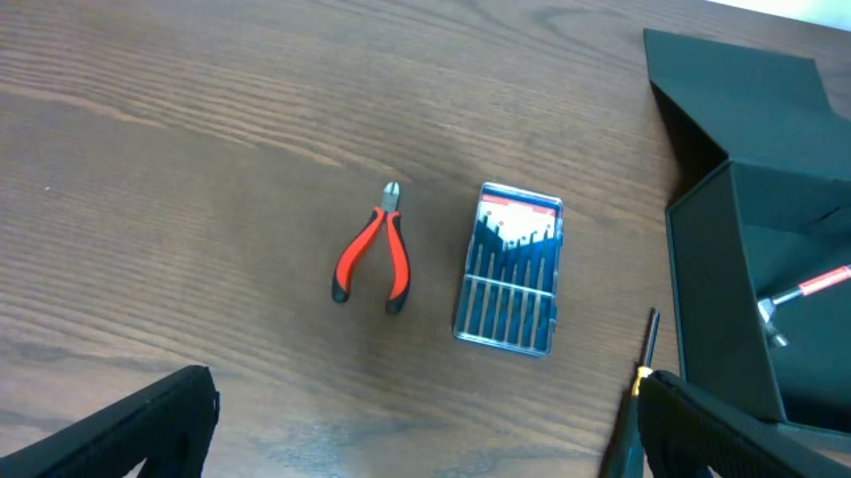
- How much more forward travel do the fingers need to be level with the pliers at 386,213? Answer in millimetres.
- About 250 millimetres, forward only.
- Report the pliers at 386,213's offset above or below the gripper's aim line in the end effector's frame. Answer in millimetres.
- The gripper should go 62 millimetres down.
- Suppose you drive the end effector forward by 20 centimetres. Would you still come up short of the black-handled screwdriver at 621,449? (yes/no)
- No
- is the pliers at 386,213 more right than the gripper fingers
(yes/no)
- No
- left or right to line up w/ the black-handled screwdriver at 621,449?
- For the black-handled screwdriver at 621,449, it's right.
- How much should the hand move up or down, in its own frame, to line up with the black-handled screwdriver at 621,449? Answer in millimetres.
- Move the gripper 183 millimetres down.
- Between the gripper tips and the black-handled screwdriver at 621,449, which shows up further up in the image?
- The gripper tips are further up in the image.
